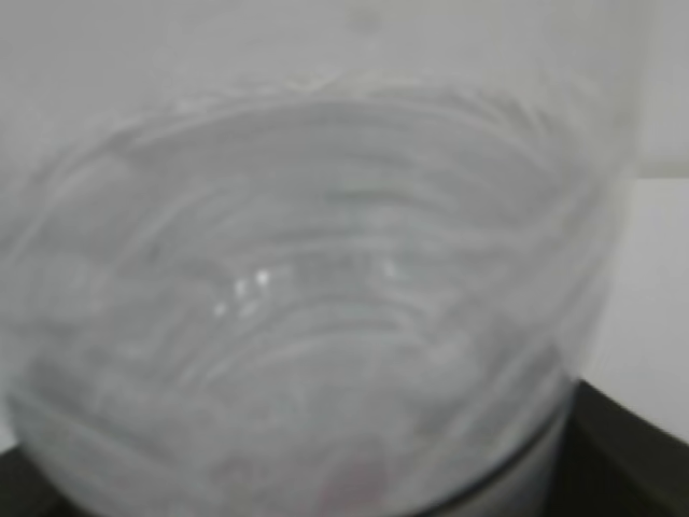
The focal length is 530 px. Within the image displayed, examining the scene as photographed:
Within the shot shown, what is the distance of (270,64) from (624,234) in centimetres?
21.8

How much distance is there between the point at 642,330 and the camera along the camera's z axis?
21.6 cm

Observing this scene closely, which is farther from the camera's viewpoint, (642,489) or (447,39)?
(447,39)

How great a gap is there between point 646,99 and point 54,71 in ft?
1.140

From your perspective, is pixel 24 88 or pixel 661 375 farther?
pixel 24 88

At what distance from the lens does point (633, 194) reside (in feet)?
0.988

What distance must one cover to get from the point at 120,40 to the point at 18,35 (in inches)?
2.22

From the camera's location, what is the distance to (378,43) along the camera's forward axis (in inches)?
11.89

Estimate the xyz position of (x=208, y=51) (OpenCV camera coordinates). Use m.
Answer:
(-0.081, -0.110, 0.311)

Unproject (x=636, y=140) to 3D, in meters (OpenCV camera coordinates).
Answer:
(0.176, -0.060, 0.324)

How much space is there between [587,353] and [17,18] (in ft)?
1.102

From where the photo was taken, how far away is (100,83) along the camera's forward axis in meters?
0.323

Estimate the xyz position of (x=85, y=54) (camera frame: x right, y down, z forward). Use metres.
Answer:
(-0.152, -0.108, 0.310)

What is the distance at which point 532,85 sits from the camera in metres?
0.312

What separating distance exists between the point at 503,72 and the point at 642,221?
0.367ft

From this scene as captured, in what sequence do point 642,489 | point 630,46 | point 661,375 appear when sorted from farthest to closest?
point 630,46, point 661,375, point 642,489

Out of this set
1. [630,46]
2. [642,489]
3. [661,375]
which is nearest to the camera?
[642,489]

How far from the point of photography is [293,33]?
0.303 metres

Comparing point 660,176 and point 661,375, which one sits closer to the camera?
point 661,375

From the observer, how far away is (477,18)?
0.288m

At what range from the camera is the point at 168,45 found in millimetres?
308

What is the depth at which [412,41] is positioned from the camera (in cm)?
29.9

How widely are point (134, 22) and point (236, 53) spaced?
57 millimetres
